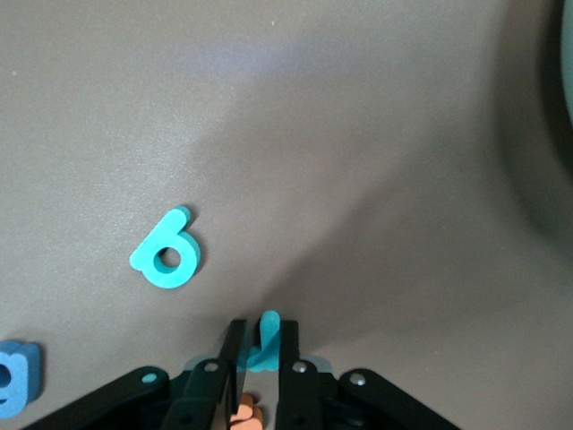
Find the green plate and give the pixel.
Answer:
(569, 63)

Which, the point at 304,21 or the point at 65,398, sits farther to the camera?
the point at 65,398

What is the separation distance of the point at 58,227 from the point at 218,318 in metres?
0.079

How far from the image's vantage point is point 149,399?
0.103 m

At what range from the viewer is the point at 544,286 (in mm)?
158

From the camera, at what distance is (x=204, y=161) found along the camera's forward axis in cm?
14.5

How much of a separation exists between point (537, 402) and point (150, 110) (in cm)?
22.5

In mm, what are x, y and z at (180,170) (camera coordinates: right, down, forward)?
(-45, -19, 145)

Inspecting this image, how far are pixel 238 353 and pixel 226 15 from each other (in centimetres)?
13.2

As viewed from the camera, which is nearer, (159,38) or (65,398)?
(159,38)

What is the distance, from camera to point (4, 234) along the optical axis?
148mm

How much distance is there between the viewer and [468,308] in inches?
6.26

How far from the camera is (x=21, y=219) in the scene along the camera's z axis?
0.482 feet

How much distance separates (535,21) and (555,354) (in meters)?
0.149

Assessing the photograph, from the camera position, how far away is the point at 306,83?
0.140 meters

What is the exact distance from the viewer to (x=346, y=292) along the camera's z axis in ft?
0.512

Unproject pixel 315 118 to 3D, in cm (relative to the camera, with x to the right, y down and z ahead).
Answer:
(1.1, -4.0, 14.3)
